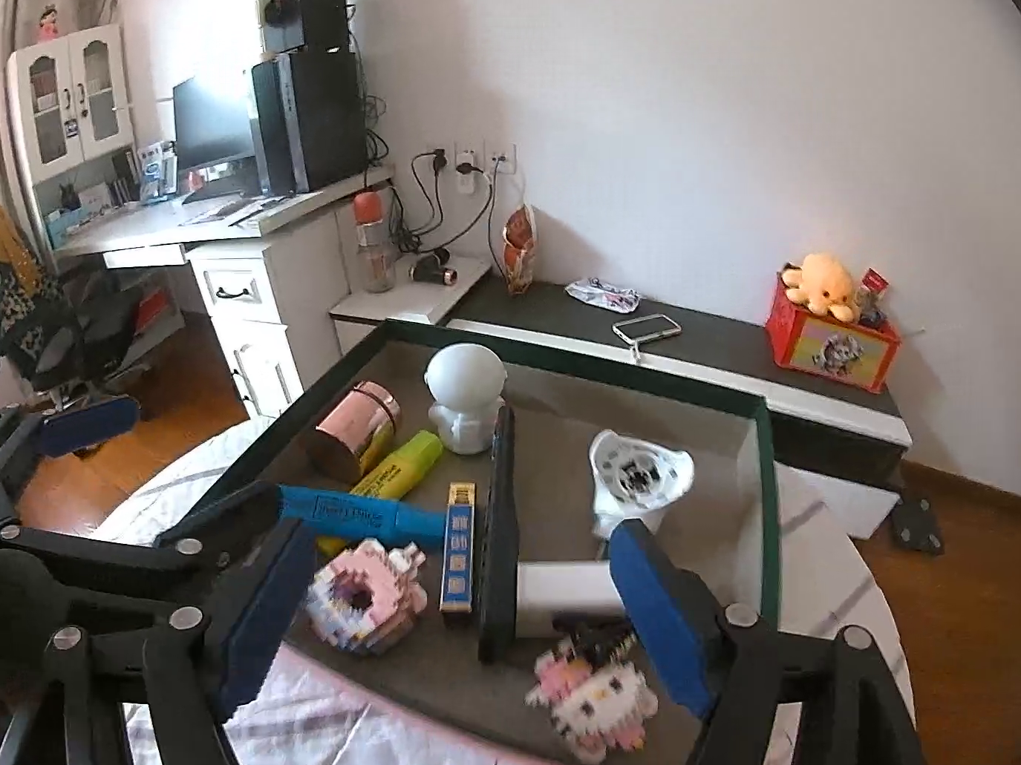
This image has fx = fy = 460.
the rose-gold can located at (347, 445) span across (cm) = 4.3
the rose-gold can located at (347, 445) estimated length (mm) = 67
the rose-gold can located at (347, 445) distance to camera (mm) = 262
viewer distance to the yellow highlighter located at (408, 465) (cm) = 27.7
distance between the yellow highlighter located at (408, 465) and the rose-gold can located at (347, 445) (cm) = 4.0
